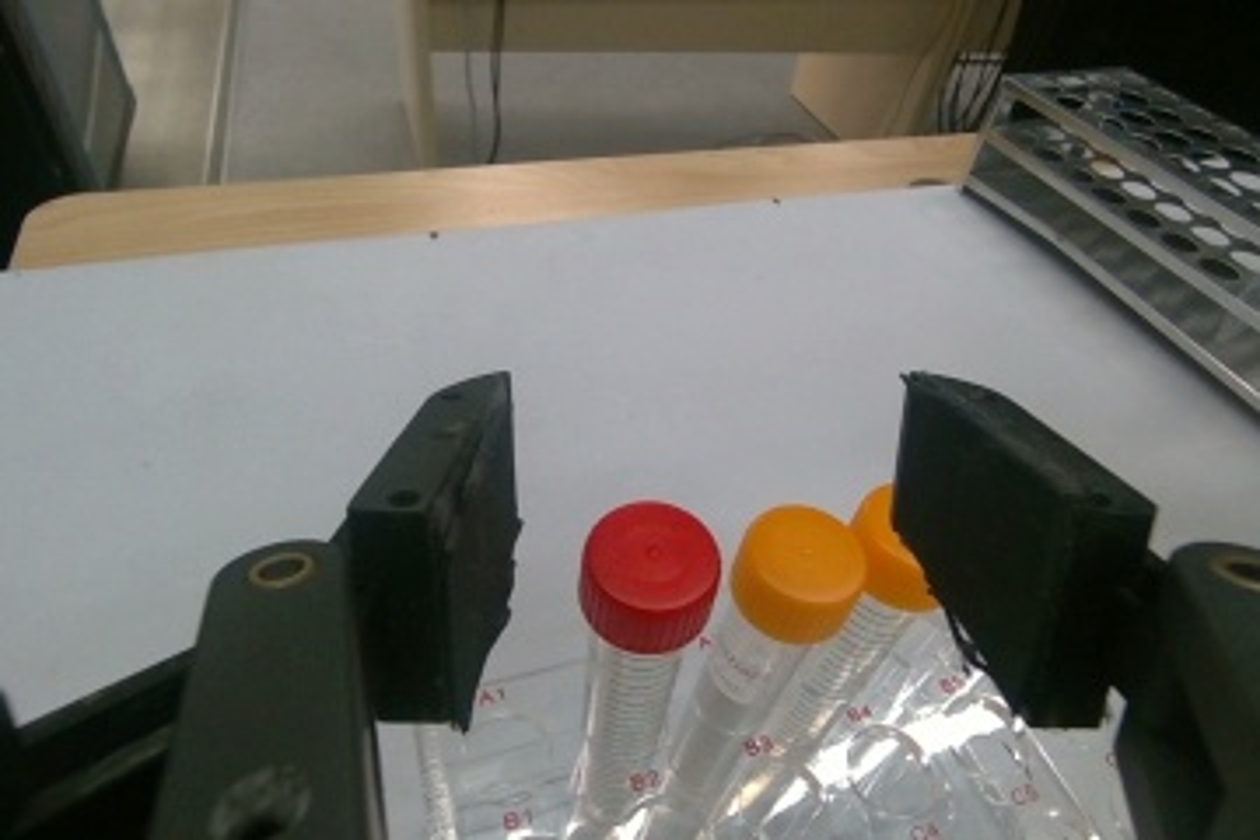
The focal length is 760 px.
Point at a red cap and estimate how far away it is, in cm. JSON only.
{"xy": [652, 568], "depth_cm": 11.0}
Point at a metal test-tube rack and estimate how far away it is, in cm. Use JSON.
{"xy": [1233, 215], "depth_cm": 34.3}
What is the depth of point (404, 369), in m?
0.32
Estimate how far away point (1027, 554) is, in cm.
7.5
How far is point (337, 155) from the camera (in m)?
1.80
